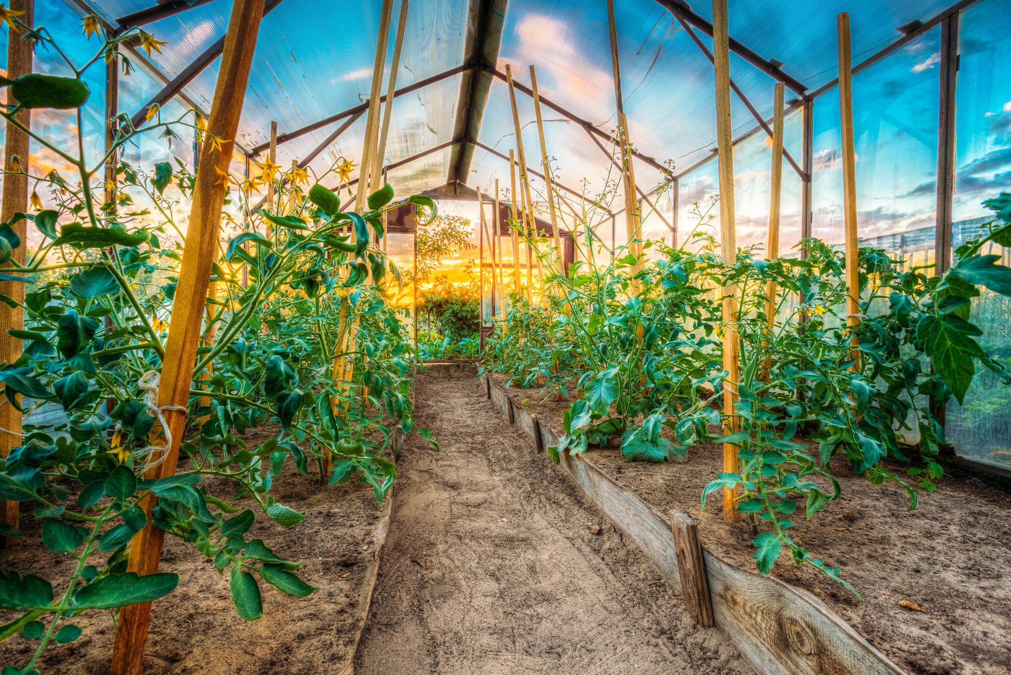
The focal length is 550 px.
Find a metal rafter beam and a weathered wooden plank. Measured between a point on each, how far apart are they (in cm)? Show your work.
Metal rafter beam: pixel (359, 108), depth ≈ 367.2 cm
Weathered wooden plank: pixel (691, 568), depth ≈ 120.0 cm
Difference in the image plane ≈ 243.7 cm
Depth difference = 367.2 − 120.0 = 247.2 cm
Distance = √(difference in the image plane² + depth difference²) = √(243.7² + 247.2²) = 347.1 cm
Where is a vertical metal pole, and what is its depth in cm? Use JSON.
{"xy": [946, 143], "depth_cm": 192.2}
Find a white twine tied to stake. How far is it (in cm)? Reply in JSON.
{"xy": [157, 412], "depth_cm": 76.4}
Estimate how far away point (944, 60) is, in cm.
194.0
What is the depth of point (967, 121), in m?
1.855
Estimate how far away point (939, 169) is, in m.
1.948
